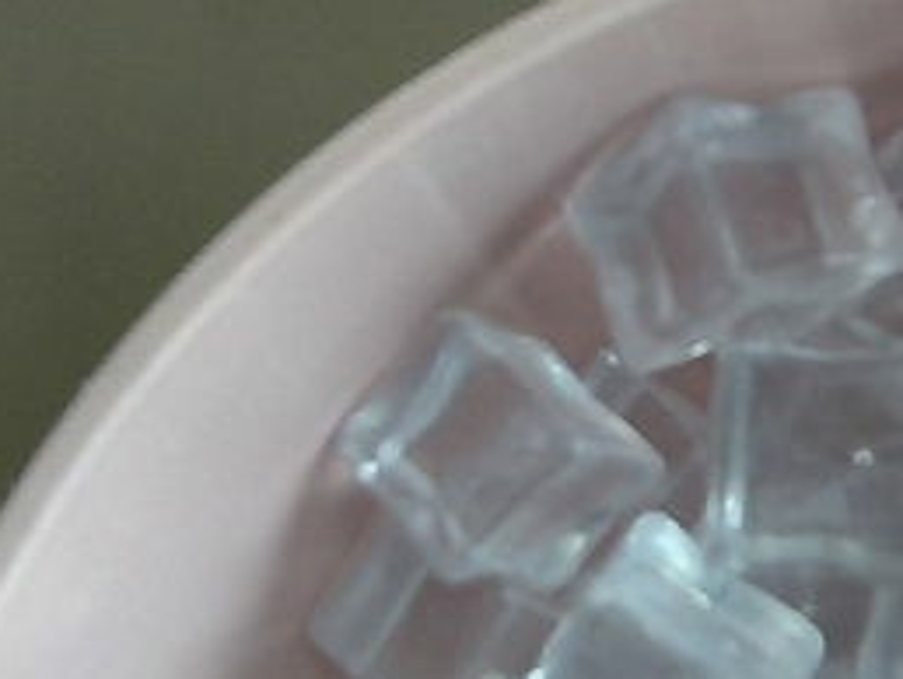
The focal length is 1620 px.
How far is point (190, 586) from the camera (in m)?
0.15
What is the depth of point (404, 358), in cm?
16.7
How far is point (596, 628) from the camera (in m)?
0.16
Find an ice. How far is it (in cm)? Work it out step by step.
Pixel: (484, 442)
Endpoints: (399, 364), (587, 552)
Size in the image = √((587 − 399)² + (552 − 364)²) = 266 px
True size ≈ 2.7 cm
Depth = focal length × true size / size in the image = 1620 × 2.7 / 266 = 16.4 cm
